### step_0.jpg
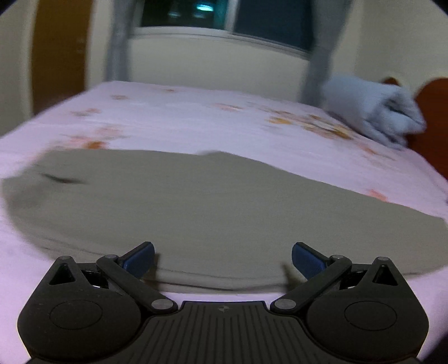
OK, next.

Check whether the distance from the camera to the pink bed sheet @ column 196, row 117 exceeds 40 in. No
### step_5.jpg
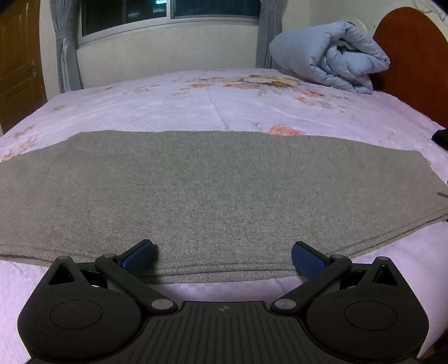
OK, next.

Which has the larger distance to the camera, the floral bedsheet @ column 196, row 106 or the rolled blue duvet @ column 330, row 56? The rolled blue duvet
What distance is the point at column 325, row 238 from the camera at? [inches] 5.6 in
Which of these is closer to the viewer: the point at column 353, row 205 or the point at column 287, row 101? The point at column 353, row 205
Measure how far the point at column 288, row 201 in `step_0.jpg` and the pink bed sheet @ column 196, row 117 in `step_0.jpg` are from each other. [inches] 15.9 in
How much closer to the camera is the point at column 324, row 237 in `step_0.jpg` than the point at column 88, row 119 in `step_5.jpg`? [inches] 7.1 in
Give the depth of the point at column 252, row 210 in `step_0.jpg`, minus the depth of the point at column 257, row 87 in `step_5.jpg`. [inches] -13.0 in
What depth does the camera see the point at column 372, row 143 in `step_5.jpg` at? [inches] 11.7 in
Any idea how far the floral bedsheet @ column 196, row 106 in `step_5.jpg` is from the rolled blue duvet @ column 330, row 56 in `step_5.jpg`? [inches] 27.5 in
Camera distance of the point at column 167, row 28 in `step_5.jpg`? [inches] 48.3 in
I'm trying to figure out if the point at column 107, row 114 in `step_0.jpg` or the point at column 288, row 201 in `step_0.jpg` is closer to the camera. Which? The point at column 288, row 201 in `step_0.jpg`
